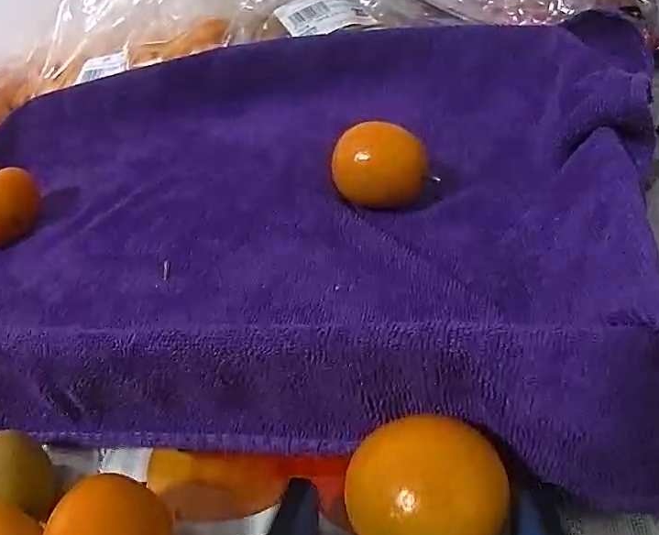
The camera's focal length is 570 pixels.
Input: farther from camera: pixel (388,261) than pixel (587,456)?
Output: yes
Input: Is the camera closer to the purple towel at pixel (258,277) than to pixel (297,444)?
Output: no
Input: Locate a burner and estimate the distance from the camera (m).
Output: I can't tell, because I don't see any burner.
Input: Find a large orange. Give the pixel, then the depth in m.
Output: (426,498), 0.098 metres
